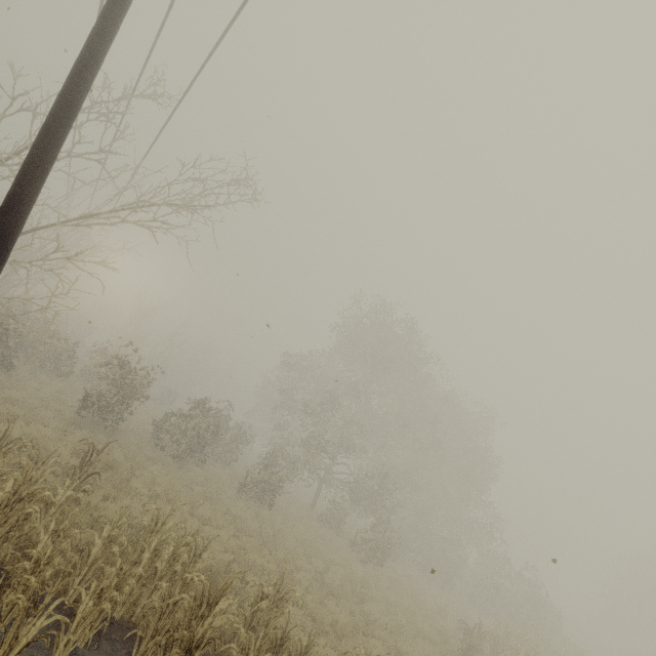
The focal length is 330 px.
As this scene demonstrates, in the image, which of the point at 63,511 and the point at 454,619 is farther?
the point at 454,619

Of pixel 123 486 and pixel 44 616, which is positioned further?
pixel 123 486

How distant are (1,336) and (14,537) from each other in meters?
15.4

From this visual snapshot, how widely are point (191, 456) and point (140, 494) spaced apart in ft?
28.2

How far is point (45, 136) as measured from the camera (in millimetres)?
3906

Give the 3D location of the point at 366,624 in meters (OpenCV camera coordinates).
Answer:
(1.25, 9.64, 10.66)

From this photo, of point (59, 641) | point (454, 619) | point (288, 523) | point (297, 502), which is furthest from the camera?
point (297, 502)

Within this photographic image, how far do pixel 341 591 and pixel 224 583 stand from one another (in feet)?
31.9

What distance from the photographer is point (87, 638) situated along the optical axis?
17.5ft

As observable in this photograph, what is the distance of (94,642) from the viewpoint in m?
5.52

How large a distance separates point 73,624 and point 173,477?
10.5m

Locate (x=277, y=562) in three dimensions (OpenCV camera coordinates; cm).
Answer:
(-183, 844, 1182)

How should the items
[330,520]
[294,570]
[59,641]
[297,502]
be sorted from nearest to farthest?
[59,641] → [294,570] → [330,520] → [297,502]

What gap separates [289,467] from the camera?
76.0 feet

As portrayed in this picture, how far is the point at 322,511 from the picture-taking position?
75.2 ft

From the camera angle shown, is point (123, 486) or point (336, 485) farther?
point (336, 485)

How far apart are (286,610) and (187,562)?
2291mm

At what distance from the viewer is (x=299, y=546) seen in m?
15.3

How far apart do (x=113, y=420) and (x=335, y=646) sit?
1315 cm

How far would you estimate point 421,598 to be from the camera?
18844 mm

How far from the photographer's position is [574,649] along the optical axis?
64.5ft

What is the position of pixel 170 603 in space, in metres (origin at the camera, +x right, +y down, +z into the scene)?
(-2.66, 4.66, 5.55)
